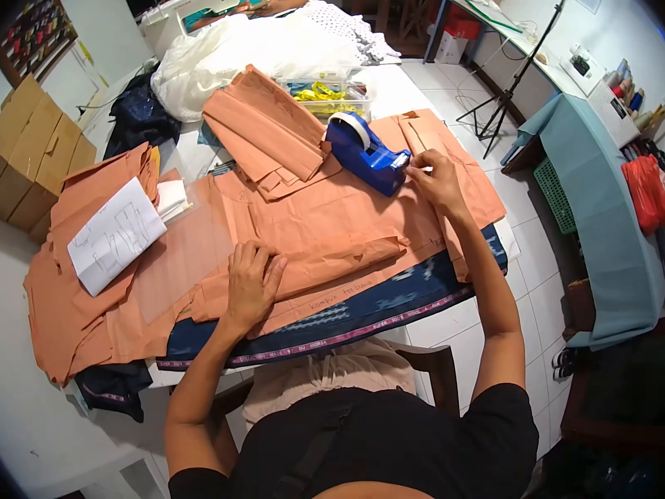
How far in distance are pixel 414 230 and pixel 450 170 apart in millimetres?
125

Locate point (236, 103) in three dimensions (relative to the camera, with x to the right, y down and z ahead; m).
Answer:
(-0.204, -0.310, 0.448)

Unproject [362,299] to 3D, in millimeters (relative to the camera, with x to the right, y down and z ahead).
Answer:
(48, 79, 394)

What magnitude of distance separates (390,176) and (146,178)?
0.48 m

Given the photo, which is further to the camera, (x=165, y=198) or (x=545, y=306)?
(x=545, y=306)

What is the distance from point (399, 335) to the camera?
1080mm

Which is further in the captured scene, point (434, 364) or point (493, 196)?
point (434, 364)

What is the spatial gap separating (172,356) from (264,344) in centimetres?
17.9

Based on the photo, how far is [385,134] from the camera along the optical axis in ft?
1.63

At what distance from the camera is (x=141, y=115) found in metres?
0.45

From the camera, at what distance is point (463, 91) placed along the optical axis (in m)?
1.55

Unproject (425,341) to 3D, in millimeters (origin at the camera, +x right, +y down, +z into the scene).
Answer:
(429, 424, 1065)

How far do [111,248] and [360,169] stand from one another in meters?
0.48

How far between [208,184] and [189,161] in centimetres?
9.8

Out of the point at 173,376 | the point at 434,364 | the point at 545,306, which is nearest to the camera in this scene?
the point at 173,376

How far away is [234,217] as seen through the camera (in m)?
0.43

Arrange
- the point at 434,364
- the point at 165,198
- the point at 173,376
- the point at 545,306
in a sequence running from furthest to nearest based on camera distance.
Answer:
the point at 545,306
the point at 434,364
the point at 165,198
the point at 173,376

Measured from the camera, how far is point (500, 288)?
0.32m

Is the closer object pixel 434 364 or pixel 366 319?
pixel 366 319

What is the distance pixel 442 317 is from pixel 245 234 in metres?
0.99

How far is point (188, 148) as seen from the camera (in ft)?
1.58

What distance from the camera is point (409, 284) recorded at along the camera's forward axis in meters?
0.40

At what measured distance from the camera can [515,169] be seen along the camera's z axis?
1.26 meters
